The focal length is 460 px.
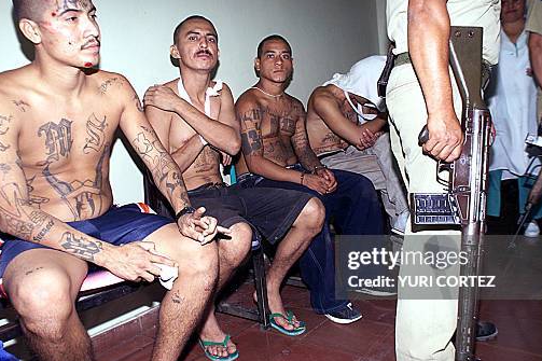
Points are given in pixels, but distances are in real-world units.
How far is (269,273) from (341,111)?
3.99ft

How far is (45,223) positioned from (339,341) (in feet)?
4.38

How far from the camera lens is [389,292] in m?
2.54

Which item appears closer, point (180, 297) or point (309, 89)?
point (180, 297)

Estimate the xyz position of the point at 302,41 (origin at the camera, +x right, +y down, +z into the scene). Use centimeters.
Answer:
(25, -110, 366)

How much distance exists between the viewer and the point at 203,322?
6.62 feet

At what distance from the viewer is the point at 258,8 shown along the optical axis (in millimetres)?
3137

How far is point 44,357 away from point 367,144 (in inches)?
83.0

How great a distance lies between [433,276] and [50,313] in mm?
1225

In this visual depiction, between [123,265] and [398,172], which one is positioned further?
[398,172]

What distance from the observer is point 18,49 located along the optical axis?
1897 mm

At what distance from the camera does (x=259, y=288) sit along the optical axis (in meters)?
2.16

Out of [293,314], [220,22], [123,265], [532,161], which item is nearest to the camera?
[123,265]

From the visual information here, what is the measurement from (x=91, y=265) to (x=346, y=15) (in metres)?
3.67

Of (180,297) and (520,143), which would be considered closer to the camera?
(180,297)

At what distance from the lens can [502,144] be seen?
3.49m

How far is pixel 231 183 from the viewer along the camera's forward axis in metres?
2.62

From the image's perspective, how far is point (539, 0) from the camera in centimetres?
253

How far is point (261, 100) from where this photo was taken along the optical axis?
263 centimetres

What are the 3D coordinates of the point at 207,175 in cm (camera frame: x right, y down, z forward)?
(-31, -3, 226)

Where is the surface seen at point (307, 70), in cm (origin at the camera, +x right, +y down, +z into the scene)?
(30, -89, 373)

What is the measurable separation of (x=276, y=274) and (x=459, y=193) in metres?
1.10

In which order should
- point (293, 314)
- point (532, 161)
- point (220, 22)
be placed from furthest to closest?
point (532, 161)
point (220, 22)
point (293, 314)
